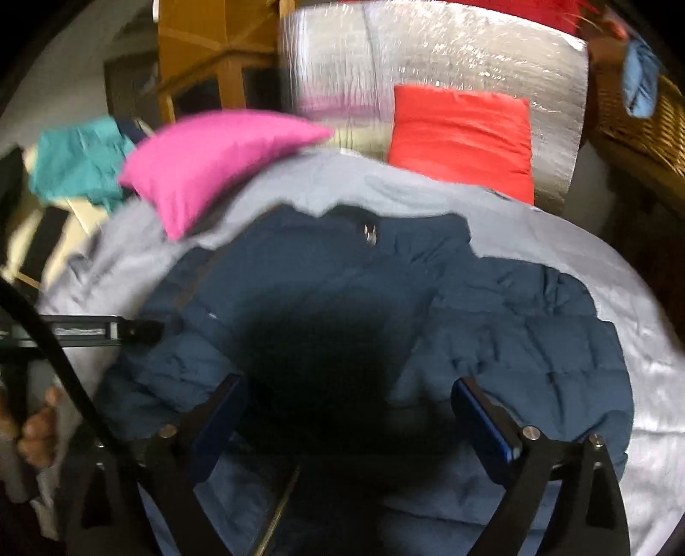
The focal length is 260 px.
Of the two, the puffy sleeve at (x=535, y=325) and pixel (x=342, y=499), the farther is the puffy sleeve at (x=535, y=325).
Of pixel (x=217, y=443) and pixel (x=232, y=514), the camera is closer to pixel (x=217, y=443).
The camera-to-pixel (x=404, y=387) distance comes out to 163mm.
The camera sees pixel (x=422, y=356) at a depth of 175mm.
